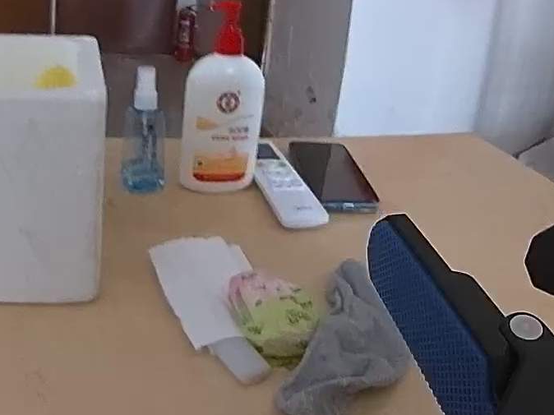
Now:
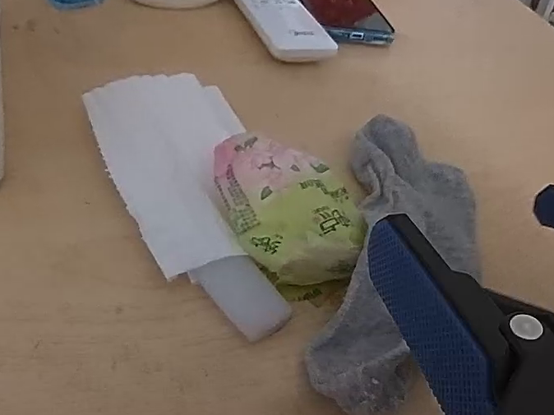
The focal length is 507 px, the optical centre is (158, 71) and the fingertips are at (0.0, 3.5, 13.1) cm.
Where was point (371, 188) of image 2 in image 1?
[334, 304]
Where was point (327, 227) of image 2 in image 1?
[293, 320]
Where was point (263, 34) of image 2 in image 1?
[276, 210]
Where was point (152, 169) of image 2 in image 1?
[191, 291]
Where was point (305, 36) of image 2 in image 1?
[305, 210]
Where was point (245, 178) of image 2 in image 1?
[246, 295]
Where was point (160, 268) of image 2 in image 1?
[192, 344]
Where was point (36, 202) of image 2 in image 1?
[117, 309]
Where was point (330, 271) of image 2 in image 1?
[296, 346]
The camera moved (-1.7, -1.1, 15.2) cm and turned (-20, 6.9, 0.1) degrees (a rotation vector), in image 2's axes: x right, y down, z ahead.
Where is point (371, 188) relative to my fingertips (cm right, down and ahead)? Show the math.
Same point in image 1: (334, 304)
Lens distortion: too large to triangulate
Depth ≈ 23.6 cm
Right of the camera ≈ 10.8 cm
Down from the camera ≈ 5.9 cm
From the fingertips = (right, down, depth) − fingertips = (10.8, 5.9, 23.6) − (0.0, 3.5, 13.1) = (10.8, 2.4, 10.5) cm
Between the fingers? no
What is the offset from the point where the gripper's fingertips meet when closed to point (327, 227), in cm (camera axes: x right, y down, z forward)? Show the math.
Same point in image 1: (293, 320)
Lens distortion: too large to triangulate
Depth ≈ 18.7 cm
Right of the camera ≈ 6.7 cm
Down from the camera ≈ 6.2 cm
From the fingertips = (right, down, depth) − fingertips = (6.7, 6.2, 18.7) − (0.0, 3.5, 13.1) = (6.7, 2.7, 5.6) cm
Between the fingers? no
